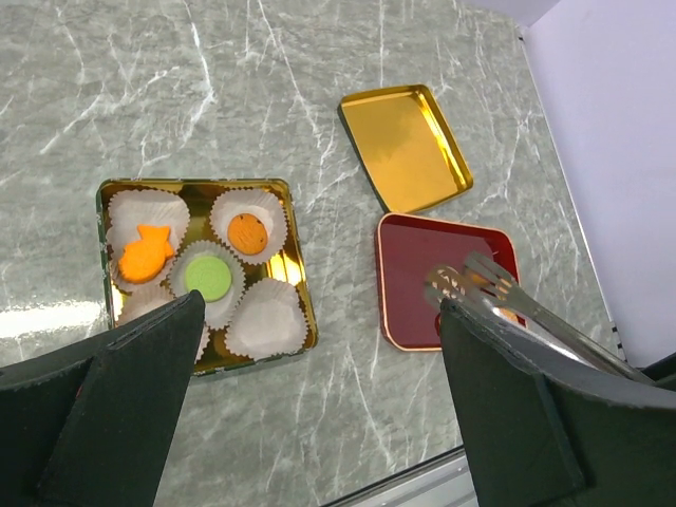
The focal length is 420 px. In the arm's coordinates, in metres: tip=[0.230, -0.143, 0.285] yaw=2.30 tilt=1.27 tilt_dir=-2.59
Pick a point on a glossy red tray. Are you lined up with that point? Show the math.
Glossy red tray: at (412, 243)
Spot straight below the gripper: (185, 361)
Gap right in the image ≈ 0.258 m
Gap up in the image ≈ 0.161 m
Image right, in the arm's axes = (cos(yaw), sin(yaw)) = (cos(2.30), sin(2.30)) = (-0.666, 0.746)
Image up, in the arm's axes = (-sin(yaw), cos(yaw)) = (-0.746, -0.666)
Move = gap right · image right + gap up · image up = 0.258 · (-0.666, 0.746) + 0.161 · (-0.746, -0.666) = (-0.292, 0.085) m
New position = tip + move = (0.230, -0.143) + (-0.292, 0.085) = (-0.062, -0.058) m
Distance to move = √((-0.292)² + 0.085²) = 0.304 m
Lined up (within 0.02 m)? 0.304 ≥ 0.02, so no
